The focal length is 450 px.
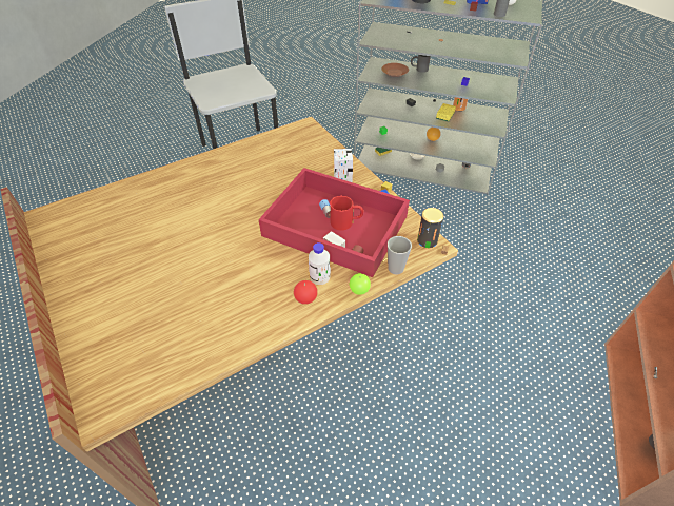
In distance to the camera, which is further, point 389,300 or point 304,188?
point 389,300

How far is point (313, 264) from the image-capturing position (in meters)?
1.301

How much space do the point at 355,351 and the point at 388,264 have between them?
0.702 m

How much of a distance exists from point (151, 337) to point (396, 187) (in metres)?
1.809

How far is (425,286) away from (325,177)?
2.886ft

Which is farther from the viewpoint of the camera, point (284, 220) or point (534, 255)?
point (534, 255)

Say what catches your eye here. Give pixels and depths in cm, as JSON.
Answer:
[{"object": "mug", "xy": [345, 216], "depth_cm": 147.2}, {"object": "cup", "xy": [398, 259], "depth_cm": 133.0}, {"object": "can", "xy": [430, 228], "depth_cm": 139.5}, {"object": "box", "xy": [343, 164], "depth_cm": 159.2}]

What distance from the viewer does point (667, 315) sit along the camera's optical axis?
68.83 inches

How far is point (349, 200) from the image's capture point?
149.9 cm

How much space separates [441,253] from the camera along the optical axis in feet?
4.747

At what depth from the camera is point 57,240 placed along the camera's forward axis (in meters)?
1.487

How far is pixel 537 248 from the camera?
2.372 metres

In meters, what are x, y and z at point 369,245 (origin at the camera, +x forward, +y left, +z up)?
(1.471, -0.104, 0.026)

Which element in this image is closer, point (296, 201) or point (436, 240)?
point (436, 240)

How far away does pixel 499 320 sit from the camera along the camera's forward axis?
206.9cm

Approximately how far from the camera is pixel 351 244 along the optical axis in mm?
1474

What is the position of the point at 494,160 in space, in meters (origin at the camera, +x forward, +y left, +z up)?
(2.549, -0.883, 0.517)

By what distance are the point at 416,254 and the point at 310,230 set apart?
359 mm
